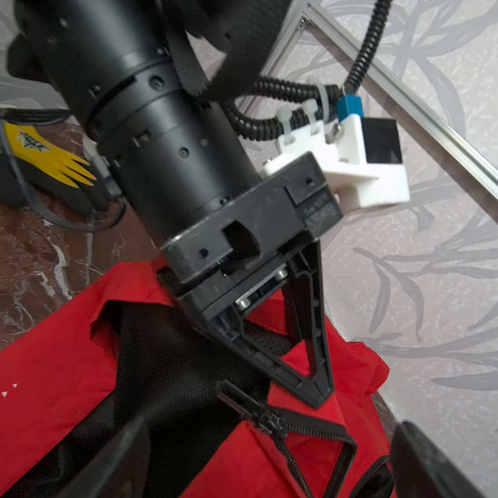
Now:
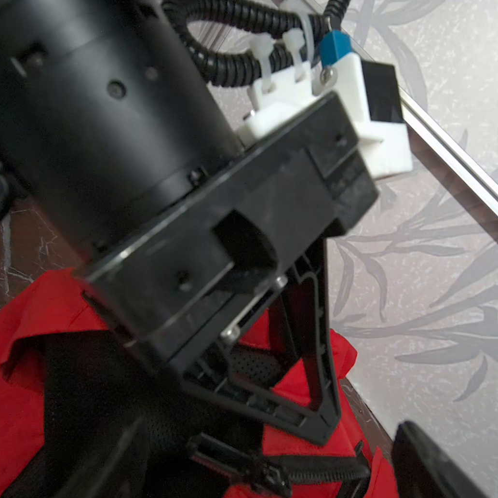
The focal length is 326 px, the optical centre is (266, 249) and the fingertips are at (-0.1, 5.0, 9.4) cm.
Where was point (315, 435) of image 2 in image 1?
[310, 399]
